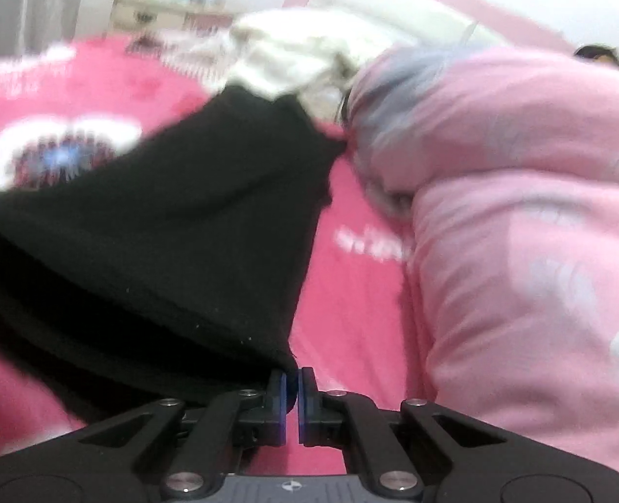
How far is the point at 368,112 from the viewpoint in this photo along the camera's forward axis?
1.534 ft

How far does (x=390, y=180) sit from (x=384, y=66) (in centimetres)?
16.7

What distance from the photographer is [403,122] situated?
375 mm

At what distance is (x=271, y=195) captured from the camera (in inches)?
13.50

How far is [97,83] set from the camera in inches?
19.44

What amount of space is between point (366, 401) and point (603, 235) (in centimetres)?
15.2

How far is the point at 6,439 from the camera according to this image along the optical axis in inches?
4.99

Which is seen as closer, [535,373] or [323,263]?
[535,373]

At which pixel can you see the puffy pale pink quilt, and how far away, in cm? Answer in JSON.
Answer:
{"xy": [540, 188], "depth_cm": 19.6}

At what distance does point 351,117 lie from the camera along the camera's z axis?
545 mm

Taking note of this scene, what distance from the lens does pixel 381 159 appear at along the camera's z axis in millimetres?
429

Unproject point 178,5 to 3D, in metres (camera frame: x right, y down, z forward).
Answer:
(-0.495, -0.987, 1.143)

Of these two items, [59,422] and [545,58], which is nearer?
[59,422]

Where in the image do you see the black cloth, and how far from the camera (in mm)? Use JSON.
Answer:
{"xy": [158, 227], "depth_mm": 248}

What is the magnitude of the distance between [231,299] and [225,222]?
0.08 meters

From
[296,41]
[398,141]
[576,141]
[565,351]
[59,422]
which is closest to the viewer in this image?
[565,351]

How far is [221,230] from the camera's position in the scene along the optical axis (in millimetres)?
266

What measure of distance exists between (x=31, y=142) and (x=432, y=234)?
1.416ft

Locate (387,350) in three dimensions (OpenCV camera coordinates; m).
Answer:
(0.059, 0.074, 0.264)
